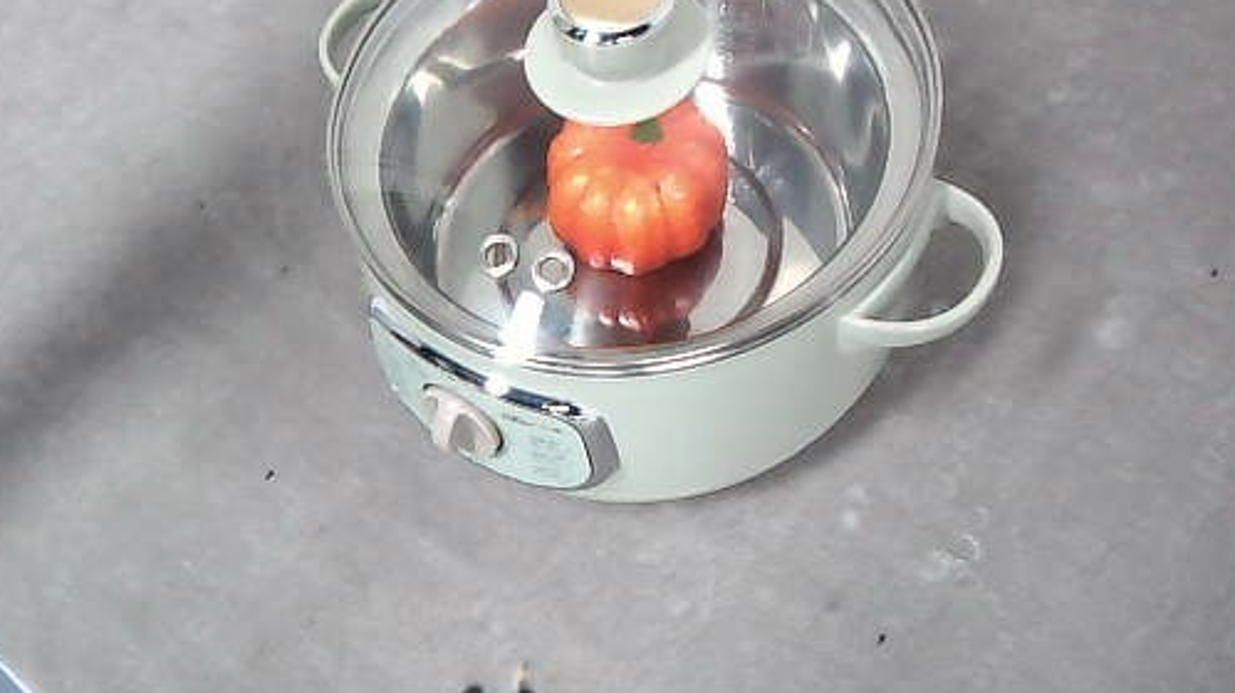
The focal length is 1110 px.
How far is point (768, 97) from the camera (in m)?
0.510
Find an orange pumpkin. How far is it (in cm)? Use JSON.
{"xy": [637, 196], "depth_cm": 46.4}
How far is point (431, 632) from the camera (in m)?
0.516
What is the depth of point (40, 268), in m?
0.636
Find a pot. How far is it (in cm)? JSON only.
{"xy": [676, 441], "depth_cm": 44.5}
